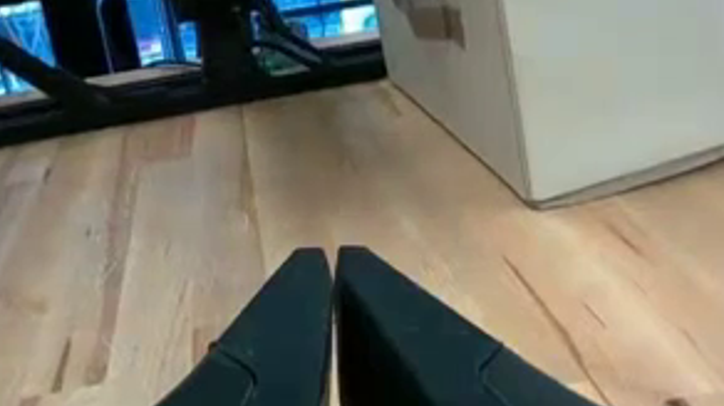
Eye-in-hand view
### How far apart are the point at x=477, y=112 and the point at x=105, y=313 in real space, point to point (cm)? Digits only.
27.1

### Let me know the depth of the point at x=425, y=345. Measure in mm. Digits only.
78

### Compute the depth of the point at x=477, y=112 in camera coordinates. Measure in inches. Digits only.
21.5

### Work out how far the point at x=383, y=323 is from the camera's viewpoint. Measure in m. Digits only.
0.083

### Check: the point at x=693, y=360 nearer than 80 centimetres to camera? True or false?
true

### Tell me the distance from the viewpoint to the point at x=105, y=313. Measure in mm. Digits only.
450

